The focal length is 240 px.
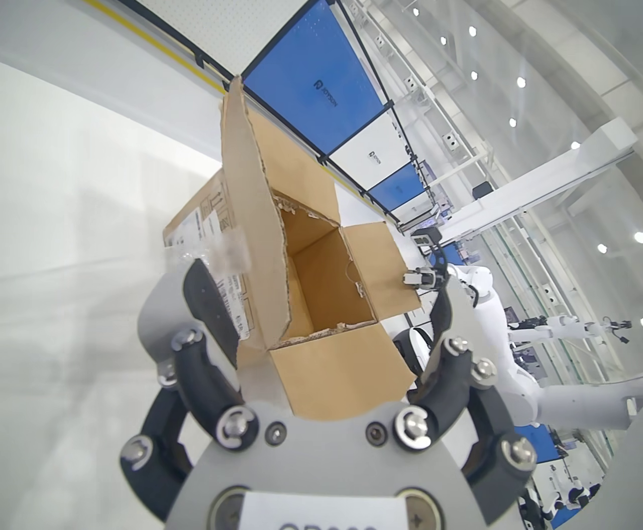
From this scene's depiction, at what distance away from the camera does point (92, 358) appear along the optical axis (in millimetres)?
243

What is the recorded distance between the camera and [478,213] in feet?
16.430

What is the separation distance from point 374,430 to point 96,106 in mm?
575

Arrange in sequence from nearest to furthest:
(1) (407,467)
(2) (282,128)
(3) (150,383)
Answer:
(1) (407,467)
(3) (150,383)
(2) (282,128)

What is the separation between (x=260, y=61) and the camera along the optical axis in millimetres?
1921

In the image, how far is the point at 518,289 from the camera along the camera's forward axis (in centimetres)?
570.5

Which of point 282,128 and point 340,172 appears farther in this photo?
point 340,172

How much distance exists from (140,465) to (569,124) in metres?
6.422

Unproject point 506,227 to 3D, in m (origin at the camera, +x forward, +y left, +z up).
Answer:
(5.874, -4.528, 0.947)

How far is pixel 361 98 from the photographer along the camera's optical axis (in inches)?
99.97

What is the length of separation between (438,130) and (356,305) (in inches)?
263.77

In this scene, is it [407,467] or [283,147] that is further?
[283,147]

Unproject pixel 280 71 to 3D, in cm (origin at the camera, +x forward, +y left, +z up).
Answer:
(203.2, 40.7, 170.6)

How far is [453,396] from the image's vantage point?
69mm

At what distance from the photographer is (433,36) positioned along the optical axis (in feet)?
17.239

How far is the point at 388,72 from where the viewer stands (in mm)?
5185

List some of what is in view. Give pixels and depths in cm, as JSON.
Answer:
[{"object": "box", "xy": [321, 281], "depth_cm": 55.3}]

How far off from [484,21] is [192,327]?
7070 mm
